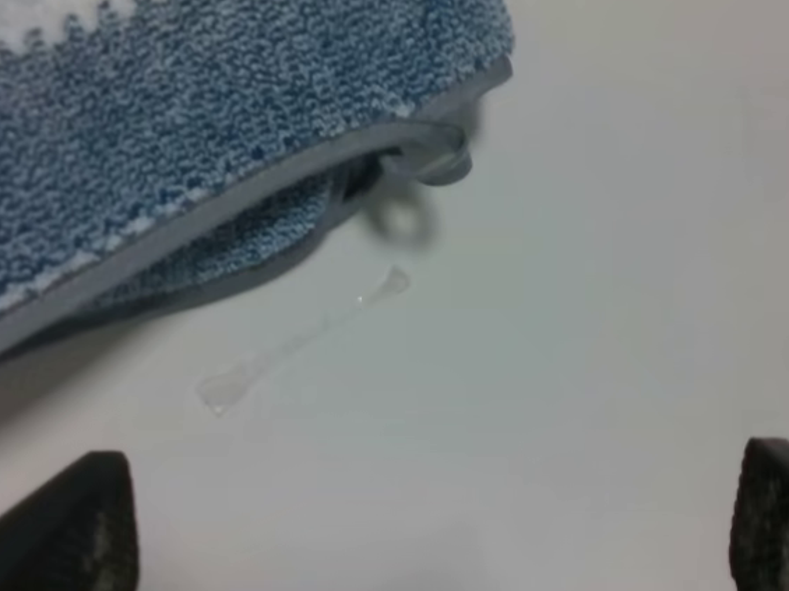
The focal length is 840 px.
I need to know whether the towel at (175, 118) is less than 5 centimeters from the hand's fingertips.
nope
